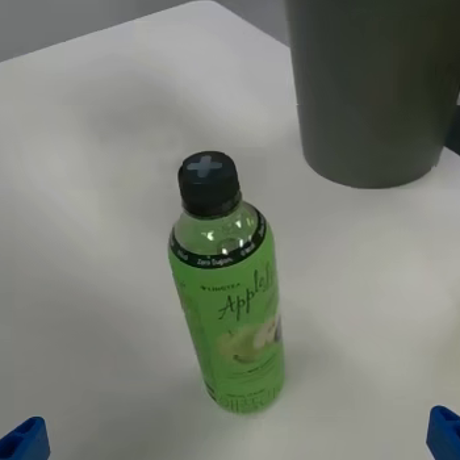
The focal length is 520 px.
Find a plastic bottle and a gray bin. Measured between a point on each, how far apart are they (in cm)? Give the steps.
Plastic bottle: at (222, 260), depth ≈ 27.8 cm
Gray bin: at (384, 20), depth ≈ 41.2 cm
Offset in the image plane ≈ 23.4 cm
Depth offset = 41.2 - 27.8 = 13.4 cm
Total distance = sqrt(offset in the image plane^2 + depth offset^2) = sqrt(23.4^2 + 13.4^2) = 27.0 cm
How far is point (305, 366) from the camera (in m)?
0.419
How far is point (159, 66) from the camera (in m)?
0.809
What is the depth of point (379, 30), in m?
0.421
